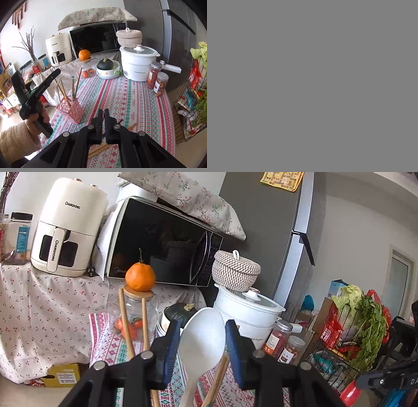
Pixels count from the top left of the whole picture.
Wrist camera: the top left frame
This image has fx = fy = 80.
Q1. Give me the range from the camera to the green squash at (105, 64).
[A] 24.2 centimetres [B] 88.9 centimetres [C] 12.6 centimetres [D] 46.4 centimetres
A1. D

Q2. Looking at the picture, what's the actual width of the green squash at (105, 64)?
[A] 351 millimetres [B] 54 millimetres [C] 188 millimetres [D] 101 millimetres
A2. D

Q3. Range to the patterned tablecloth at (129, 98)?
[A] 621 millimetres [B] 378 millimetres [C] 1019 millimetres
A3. B

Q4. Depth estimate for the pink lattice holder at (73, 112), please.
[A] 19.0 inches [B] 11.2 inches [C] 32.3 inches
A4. B

